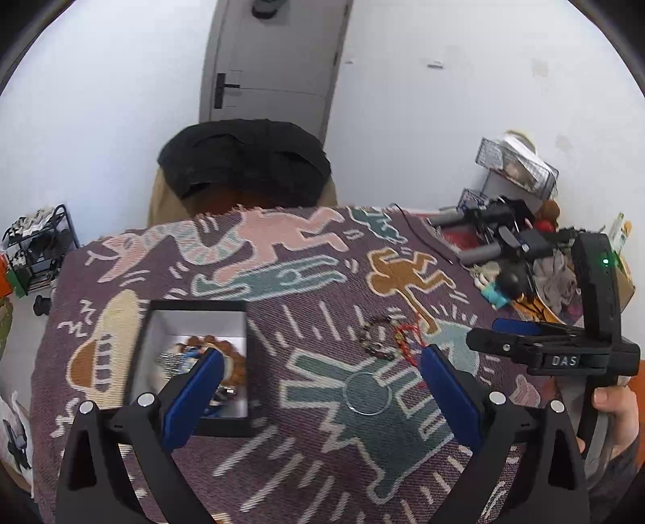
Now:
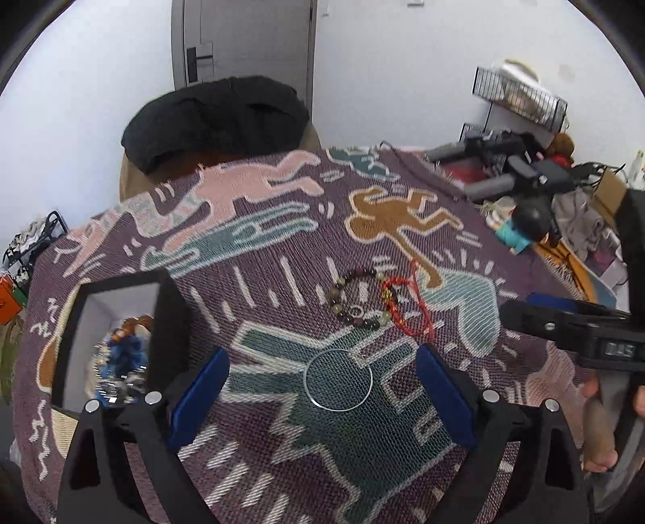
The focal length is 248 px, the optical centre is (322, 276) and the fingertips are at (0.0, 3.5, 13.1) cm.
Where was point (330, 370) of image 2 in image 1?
[361, 386]
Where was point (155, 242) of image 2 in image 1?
[204, 270]
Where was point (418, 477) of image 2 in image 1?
[424, 463]
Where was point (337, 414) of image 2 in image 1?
[367, 417]
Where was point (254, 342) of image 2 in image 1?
[305, 364]
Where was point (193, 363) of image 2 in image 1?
[254, 377]
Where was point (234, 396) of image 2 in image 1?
[291, 403]
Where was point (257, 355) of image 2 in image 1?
[308, 374]
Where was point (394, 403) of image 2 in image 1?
[405, 411]
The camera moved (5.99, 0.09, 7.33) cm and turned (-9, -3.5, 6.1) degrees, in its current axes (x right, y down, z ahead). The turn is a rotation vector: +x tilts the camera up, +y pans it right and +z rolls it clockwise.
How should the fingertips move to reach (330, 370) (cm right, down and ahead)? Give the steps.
Match in image 1: (361, 386)
Lens distortion: too large to triangulate
Depth: about 17.8 cm
Right of the camera: about 0.6 cm
Down from the camera: about 7.1 cm
From the fingertips = (right, down, depth) - fingertips = (0.6, 7.1, 17.8) - (0.0, 3.5, 13.1) = (0.6, 3.6, 4.7) cm
Is that point where the fingertips would close? no
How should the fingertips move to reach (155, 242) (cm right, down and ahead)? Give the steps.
Match in image 1: (204, 270)
Lens distortion: too large to triangulate
Depth: about 26.4 cm
Right of the camera: about -21.5 cm
Down from the camera: about -4.4 cm
From the fingertips = (right, down, depth) - fingertips = (-21.5, -4.4, 26.4) - (0.0, 3.5, 13.1) = (-21.5, -7.9, 13.3) cm
Is that point where the fingertips would close? no
